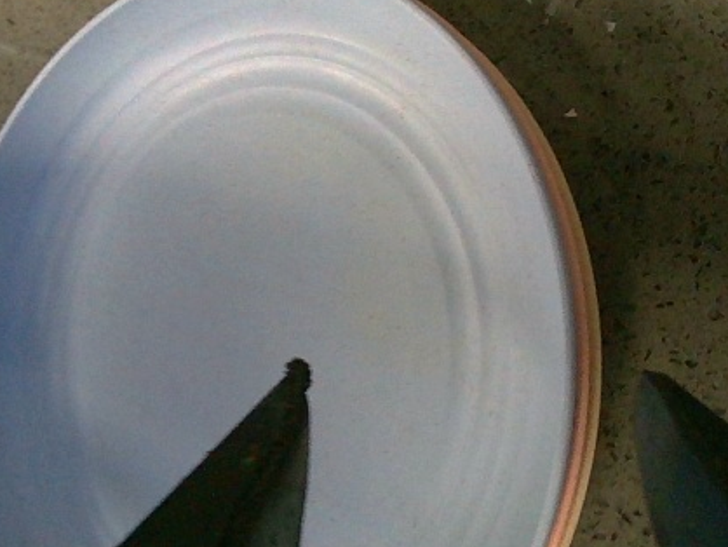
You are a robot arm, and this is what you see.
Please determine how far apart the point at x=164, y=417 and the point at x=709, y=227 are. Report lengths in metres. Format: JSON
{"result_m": 0.171}
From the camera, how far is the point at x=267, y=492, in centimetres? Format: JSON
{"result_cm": 8.2}
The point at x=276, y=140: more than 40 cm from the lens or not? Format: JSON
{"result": false}
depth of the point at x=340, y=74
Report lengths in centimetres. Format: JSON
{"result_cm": 20.2}
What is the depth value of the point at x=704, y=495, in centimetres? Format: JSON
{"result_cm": 7.9}
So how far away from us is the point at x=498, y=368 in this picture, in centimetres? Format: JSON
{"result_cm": 17.0}
